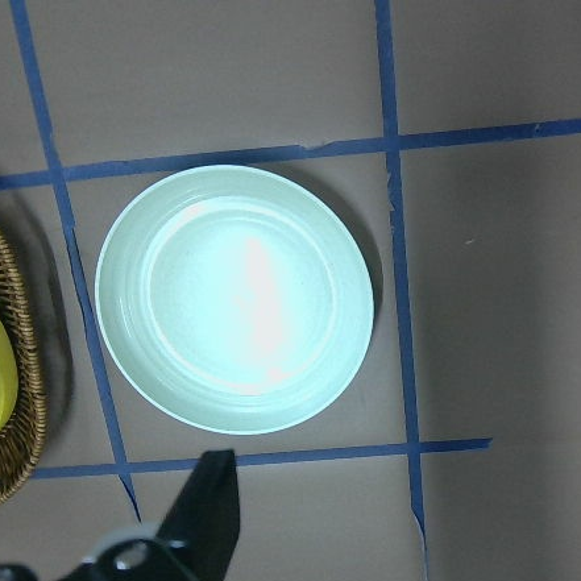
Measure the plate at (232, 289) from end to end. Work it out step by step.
Physical size ≈ 19.6 cm
Edge pixels: (96, 300), (372, 300)
Apparent size = 372 − 96 = 276 px
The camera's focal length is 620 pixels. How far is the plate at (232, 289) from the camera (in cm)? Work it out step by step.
Distance from the camera = focal length × physical size ÷ apparent size = 620 × 19.6 ÷ 276 = 44.0 cm
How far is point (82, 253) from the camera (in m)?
0.450
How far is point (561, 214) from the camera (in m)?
0.437
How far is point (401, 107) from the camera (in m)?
0.417
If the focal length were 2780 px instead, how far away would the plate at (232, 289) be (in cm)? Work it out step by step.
Distance from the camera = focal length × physical size ÷ apparent size = 2780 × 19.6 ÷ 276 = 197.4 cm
